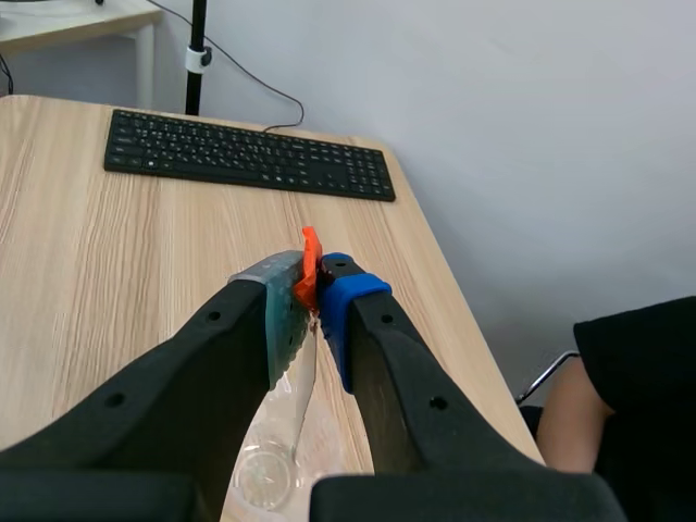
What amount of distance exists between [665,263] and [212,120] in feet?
2.519

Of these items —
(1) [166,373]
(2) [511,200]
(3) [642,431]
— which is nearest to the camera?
(1) [166,373]

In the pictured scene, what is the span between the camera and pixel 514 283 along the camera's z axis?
0.839 metres

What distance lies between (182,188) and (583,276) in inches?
27.00

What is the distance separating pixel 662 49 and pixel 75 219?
0.750 m

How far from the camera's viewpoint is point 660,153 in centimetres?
60.6

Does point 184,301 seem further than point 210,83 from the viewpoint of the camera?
No

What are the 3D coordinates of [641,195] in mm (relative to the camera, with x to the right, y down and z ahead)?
(442, -99, 649)

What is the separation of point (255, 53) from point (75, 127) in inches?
14.60

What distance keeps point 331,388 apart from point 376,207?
31.4 centimetres

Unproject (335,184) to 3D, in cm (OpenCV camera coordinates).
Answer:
(-2.9, -11.4, 65.1)

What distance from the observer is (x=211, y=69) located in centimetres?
86.3

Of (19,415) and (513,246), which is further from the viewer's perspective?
(513,246)

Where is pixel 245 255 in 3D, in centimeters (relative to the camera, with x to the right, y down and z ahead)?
(-13.4, -0.5, 52.4)

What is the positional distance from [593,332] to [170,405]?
2.140ft

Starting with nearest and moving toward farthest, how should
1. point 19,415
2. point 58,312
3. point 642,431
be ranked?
1. point 19,415
2. point 58,312
3. point 642,431

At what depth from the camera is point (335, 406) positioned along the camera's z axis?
437 mm

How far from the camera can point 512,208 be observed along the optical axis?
2.473 ft

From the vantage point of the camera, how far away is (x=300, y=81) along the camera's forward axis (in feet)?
2.607

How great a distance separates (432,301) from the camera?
0.577 meters

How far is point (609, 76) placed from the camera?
0.581m

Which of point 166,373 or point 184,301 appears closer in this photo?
point 166,373

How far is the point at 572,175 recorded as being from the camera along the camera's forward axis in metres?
0.679
